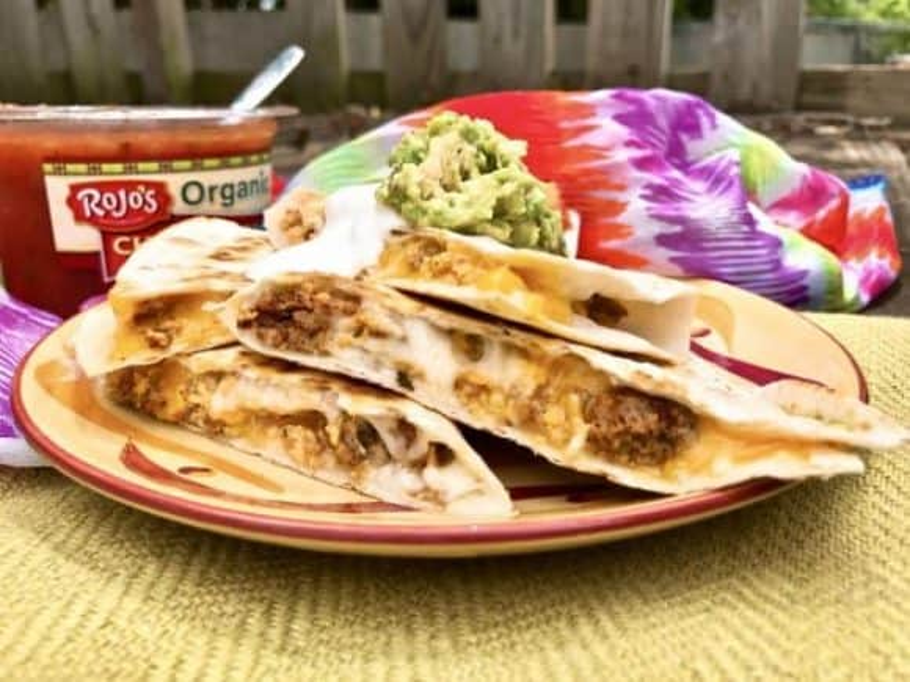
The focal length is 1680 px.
How far off is the purple tie-dye cloth at 677,192 from whoever took this picture? (Unit: inches) Write numbers in words. twenty-nine inches
Estimate how far from the lens the quesadilla wedge at 482,273 is. (Unit: inches) Write numbers in words. seventeen inches
Of the metal spoon at 269,79 and the flour tortilla at 317,428, which has the smaller depth? the flour tortilla
Nearer to camera: pixel 71,301, or pixel 465,253? pixel 465,253
Distance, the metal spoon at 269,79 to the purple tie-dye cloth at 677,192? (Unit: inches) Write numbers in words. eight inches
